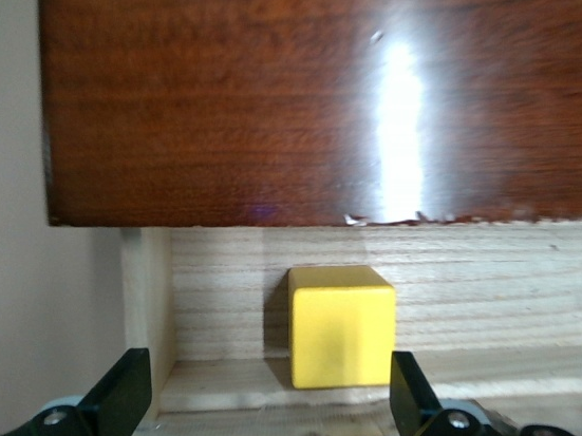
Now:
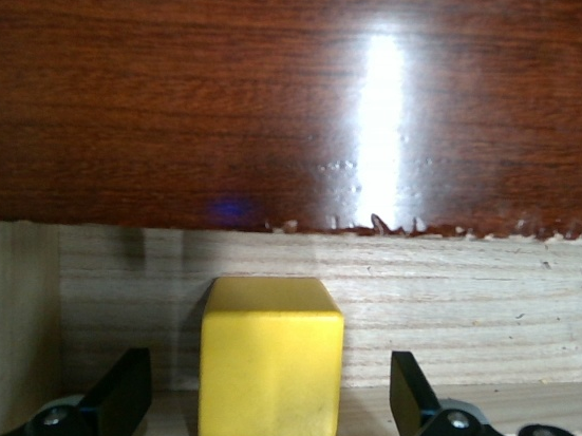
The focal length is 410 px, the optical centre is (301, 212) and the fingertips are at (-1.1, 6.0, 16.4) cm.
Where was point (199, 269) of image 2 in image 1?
[276, 262]
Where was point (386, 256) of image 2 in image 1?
[421, 245]
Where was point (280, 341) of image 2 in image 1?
[348, 310]
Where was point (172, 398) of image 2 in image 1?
[262, 363]
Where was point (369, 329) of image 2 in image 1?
[411, 305]
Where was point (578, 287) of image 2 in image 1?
out of view
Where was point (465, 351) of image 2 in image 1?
[490, 320]
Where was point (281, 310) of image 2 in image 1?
[348, 286]
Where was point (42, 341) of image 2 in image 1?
[167, 320]
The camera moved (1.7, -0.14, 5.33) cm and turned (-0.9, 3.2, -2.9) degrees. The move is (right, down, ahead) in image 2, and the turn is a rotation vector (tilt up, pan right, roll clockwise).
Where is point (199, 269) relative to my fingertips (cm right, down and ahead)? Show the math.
Same point in image 1: (276, 262)
Lens distortion: small
Corrected for the turn = (276, 262) rotated by (0.9, -3.2, 2.9) degrees = (251, 254)
Parallax in x = 251 - 199 = 52 px
Pixels from centre = 251 - 301 = -50 px
Depth = (focal length * move right - pixels from centre * move ahead) / parallax = (410 * 1.7 - (-50) * 5.33) / 52 = (697 - (-266.5)) / 52 = 963.5 / 52 = 18.5 cm
Right of the camera = (x - centre x) * depth / focal length = (199 - 301) * 18.5 / 410 = -4.6 cm
Down from the camera = (y - centre y) * depth / focal length = (269 - 212) * 18.5 / 410 = 2.6 cm
From the fingertips = (right, down, depth) - fingertips = (-4.6, 2.6, 18.5) - (-1.1, 6.0, 16.4) = (-3.5, -3.4, 2.1) cm
If I closed now, would that point be between the fingertips? no
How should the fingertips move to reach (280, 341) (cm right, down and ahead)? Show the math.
Same point in image 1: (348, 310)
Lens distortion: small
Corrected for the turn = (348, 310) rotated by (0.9, -3.2, 2.9) degrees = (320, 304)
Parallax in x = 320 - 280 = 40 px
Pixels from centre = 320 - 301 = 19 px
Depth = (focal length * move right - pixels from centre * move ahead) / parallax = (410 * 1.7 - 19 * 5.33) / 40 = (697 - 101.27) / 40 = 595.73 / 40 = 14.9 cm
Right of the camera = (x - centre x) * depth / focal length = (280 - 301) * 14.9 / 410 = -0.8 cm
Down from the camera = (y - centre y) * depth / focal length = (341 - 212) * 14.9 / 410 = 4.7 cm
From the fingertips = (right, down, depth) - fingertips = (-0.8, 4.7, 14.9) - (-1.1, 6.0, 16.4) = (0.3, -1.3, -1.5) cm
If I closed now, would that point be between the fingertips? maybe
